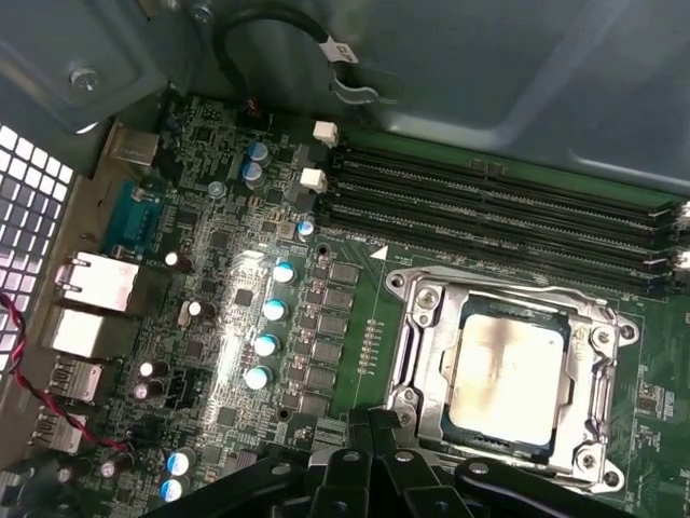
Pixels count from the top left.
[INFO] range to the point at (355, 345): 6.7 inches
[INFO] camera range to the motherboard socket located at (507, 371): 6.3 inches
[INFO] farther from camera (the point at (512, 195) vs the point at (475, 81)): the point at (512, 195)
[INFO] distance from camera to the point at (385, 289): 6.9 inches
